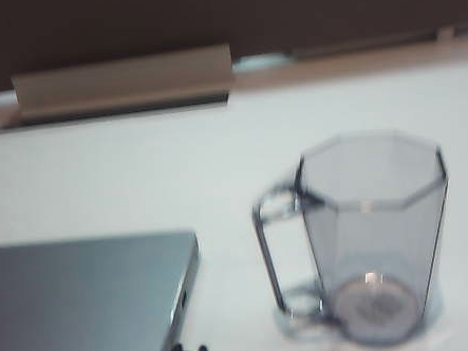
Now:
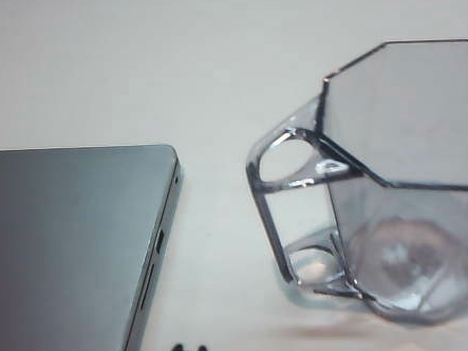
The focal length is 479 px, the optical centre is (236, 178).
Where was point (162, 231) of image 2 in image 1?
[185, 291]
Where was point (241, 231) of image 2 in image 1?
[246, 291]
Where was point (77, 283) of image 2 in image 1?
[118, 326]
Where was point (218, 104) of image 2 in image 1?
[227, 205]
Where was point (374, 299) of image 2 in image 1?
[349, 328]
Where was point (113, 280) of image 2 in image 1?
[147, 322]
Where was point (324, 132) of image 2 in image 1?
[301, 185]
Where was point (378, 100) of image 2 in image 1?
[339, 178]
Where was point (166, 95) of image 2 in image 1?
[186, 201]
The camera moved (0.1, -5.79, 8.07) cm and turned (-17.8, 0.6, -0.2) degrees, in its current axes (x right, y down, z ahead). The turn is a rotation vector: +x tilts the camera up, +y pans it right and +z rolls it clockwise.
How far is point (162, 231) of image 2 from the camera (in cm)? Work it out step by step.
Match in image 1: (185, 291)
Lens distortion: small
With the camera's turn undone = (185, 291) rotated by (17.8, -0.6, 0.2) degrees = (181, 140)
Shift in y = 140 − 231 = -91 px
Pixels from centre = 140 − 178 = -38 px
Depth = (focal length × move down − pixels from centre × move ahead) / shift = (479 × (-5.79) − (-38) × 8.07) / (-91) = (-2773.41 − (-306.66)) / (-91) = -2466.75 / (-91) = 27.1 cm
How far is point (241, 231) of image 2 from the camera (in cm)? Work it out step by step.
Match in image 1: (246, 291)
Lens distortion: small
With the camera's turn undone = (246, 291) rotated by (17.8, -0.6, 0.2) degrees = (241, 140)
Shift in y = 140 − 231 = -91 px
Pixels from centre = 140 − 178 = -38 px
Depth = (focal length × move down − pixels from centre × move ahead) / shift = (479 × (-5.79) − (-38) × 8.07) / (-91) = (-2773.41 − (-306.66)) / (-91) = -2466.75 / (-91) = 27.1 cm
